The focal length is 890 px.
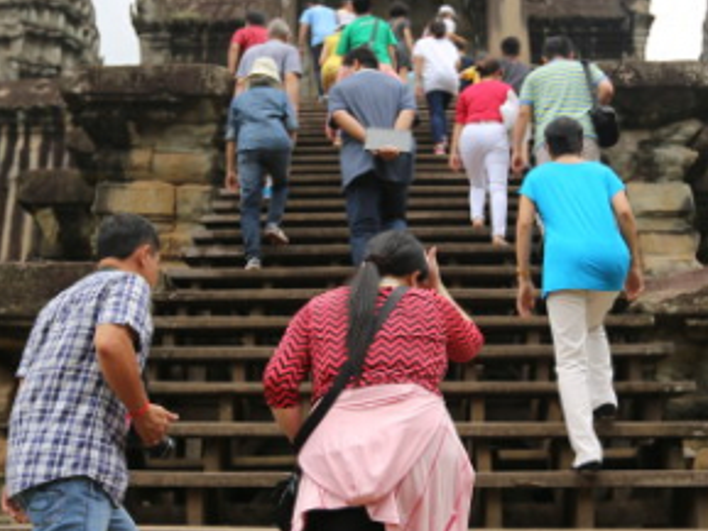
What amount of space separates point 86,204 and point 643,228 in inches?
168

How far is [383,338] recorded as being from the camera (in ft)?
8.76

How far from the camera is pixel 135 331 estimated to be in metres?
2.79

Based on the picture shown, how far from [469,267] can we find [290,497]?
139 inches

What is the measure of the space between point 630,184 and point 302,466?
13.6 feet

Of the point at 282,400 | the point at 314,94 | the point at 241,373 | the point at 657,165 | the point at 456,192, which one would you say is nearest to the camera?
the point at 282,400

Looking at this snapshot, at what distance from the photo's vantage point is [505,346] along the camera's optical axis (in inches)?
189

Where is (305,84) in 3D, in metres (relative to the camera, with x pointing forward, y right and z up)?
(15.55, -0.84, 3.17)

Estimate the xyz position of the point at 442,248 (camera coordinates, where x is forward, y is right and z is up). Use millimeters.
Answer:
(6304, 633, 122)

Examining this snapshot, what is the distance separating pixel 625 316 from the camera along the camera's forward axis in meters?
4.99

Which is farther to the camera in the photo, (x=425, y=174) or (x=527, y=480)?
(x=425, y=174)

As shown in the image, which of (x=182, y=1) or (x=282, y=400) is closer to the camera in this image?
(x=282, y=400)

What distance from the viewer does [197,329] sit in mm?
5178

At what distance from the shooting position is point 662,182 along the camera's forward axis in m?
6.03

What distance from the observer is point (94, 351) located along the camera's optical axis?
110 inches

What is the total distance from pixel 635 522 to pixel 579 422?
1.91ft

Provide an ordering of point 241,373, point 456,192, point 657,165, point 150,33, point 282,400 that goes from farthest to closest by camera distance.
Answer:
1. point 150,33
2. point 456,192
3. point 657,165
4. point 241,373
5. point 282,400

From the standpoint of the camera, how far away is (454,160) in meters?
7.92

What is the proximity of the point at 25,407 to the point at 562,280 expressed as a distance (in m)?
2.28

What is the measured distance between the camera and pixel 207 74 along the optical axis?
21.6ft

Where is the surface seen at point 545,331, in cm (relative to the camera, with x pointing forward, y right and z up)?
(510, 111, -38)

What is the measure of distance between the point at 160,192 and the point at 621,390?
3739mm
